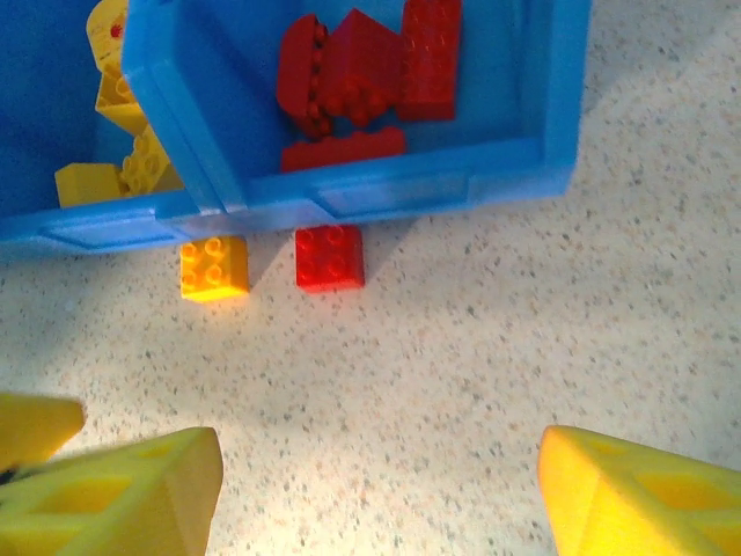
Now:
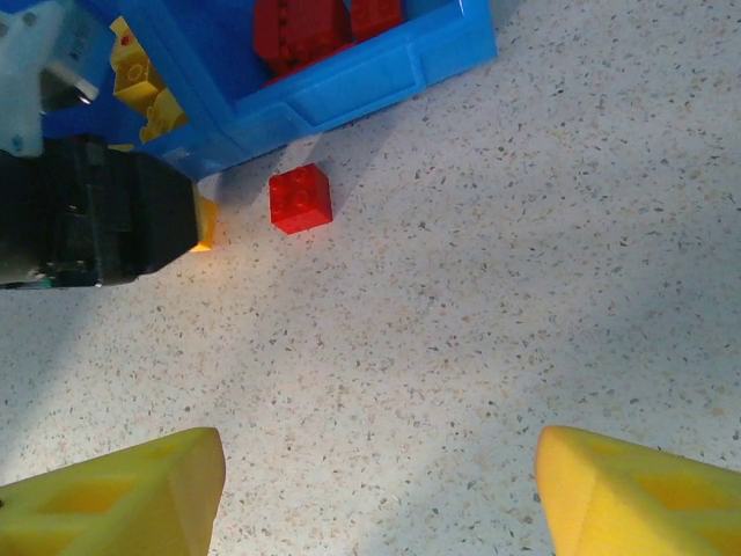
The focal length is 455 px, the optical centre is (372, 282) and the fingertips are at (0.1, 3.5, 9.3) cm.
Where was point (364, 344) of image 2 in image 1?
[395, 437]
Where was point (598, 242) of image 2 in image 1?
[665, 365]
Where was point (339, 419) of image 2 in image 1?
[363, 519]
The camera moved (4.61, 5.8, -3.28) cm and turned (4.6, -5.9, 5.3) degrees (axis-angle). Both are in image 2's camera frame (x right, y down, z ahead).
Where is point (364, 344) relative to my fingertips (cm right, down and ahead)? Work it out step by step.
In image 1: (395, 437)
Lens distortion: small
With the camera's turn undone = (395, 437) rotated by (-4.6, 5.9, -5.3) degrees = (461, 476)
Parallax in y = 476 - 344 = 132 px
Pixels from centre = 476 - 282 = 194 px
Depth = (focal length * move down - pixels from centre * move ahead) / parallax = (455 * 5.8 - 194 * (-3.28)) / 132 = (2639 - (-636.32)) / 132 = 3275.32 / 132 = 24.8 cm
Right of the camera = (x - centre x) * depth / focal length = (364 - 372) * 24.8 / 455 = -0.4 cm
Down from the camera = (y - centre y) * depth / focal length = (344 - 282) * 24.8 / 455 = 3.4 cm
From the fingertips = (right, down, depth) - fingertips = (-0.4, 3.4, 24.8) - (0.1, 3.5, 9.3) = (-0.5, -0.1, 15.5) cm
Between the fingers? no
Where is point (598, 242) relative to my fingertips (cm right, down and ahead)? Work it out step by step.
In image 1: (665, 365)
Lens distortion: small
With the camera's turn undone = (665, 365) rotated by (-4.6, 5.9, -5.3) degrees = (751, 379)
Parallax in x = 751 - 598 = 153 px
Pixels from centre = 751 - 372 = 379 px
Depth = (focal length * move right - pixels from centre * move ahead) / parallax = (455 * 4.61 - 379 * (-3.28)) / 153 = (2097.55 - (-1243.12)) / 153 = 3340.67 / 153 = 21.8 cm
Right of the camera = (x - centre x) * depth / focal length = (598 - 372) * 21.8 / 455 = 10.8 cm
Down from the camera = (y - centre y) * depth / focal length = (242 - 282) * 21.8 / 455 = -1.9 cm
From the fingertips = (right, down, depth) - fingertips = (10.8, -1.9, 21.8) - (0.1, 3.5, 9.3) = (10.7, -5.4, 12.5) cm
Between the fingers? no
